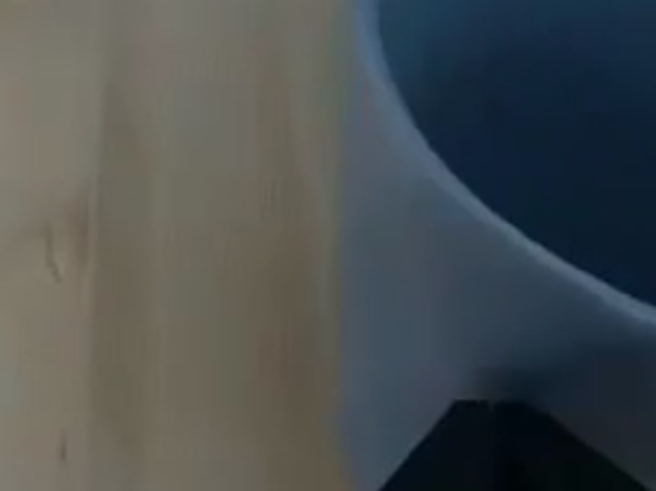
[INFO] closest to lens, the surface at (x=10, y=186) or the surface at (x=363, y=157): The surface at (x=363, y=157).
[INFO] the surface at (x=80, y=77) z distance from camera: 44.3 cm.
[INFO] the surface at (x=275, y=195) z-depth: 22.6 cm.
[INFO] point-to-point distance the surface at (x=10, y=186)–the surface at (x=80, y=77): 6.9 cm.
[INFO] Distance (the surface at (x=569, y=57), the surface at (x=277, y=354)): 8.7 cm.
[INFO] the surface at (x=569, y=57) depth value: 15.0 cm.
